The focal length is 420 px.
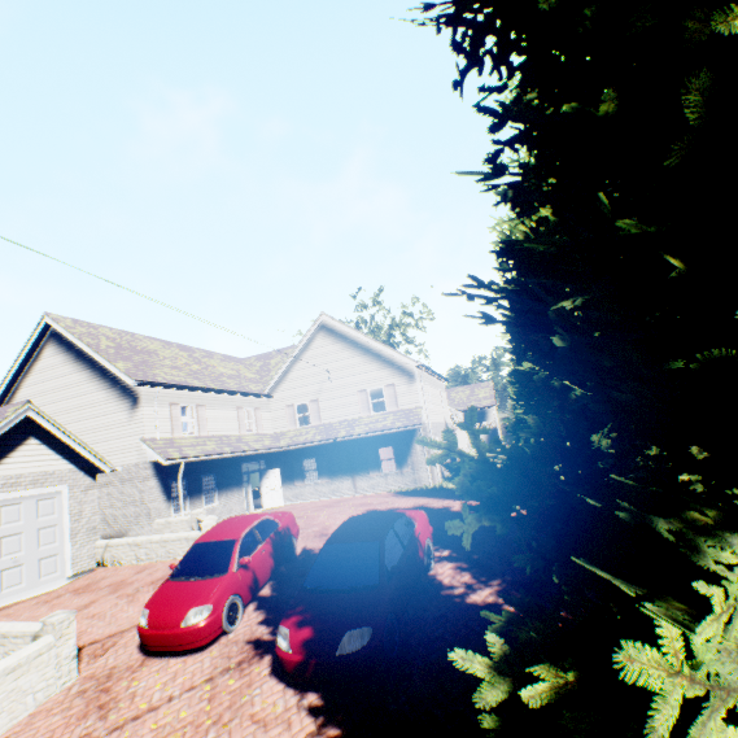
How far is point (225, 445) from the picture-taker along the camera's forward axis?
2081cm

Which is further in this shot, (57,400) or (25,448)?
(57,400)

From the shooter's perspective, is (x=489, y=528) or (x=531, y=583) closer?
(x=531, y=583)

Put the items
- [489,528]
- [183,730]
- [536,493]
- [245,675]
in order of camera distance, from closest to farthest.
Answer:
[536,493], [183,730], [245,675], [489,528]

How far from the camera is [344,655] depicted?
241 inches

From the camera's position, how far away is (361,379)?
25146mm

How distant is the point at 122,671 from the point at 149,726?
2.19 metres

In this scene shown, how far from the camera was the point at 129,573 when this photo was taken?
1281 cm

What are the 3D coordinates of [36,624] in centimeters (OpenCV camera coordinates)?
(-684, 528, 811)

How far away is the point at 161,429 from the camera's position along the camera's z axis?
18188 millimetres

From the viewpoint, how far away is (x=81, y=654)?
8.60 metres

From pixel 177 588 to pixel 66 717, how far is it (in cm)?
254

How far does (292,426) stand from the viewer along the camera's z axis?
26.2 metres

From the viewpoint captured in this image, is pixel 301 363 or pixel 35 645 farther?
pixel 301 363

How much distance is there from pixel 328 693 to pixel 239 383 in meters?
21.2

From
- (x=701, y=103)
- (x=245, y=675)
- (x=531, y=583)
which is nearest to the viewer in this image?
(x=701, y=103)

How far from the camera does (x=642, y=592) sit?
6.67 feet

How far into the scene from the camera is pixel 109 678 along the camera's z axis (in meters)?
7.67

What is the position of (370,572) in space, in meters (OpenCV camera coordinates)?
(0.02, 3.72, 7.42)

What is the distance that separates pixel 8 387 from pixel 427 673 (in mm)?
23975

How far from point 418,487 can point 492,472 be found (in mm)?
20292

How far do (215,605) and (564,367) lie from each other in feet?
27.3

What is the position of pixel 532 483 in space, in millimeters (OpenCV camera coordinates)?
(1230, 872, 3153)
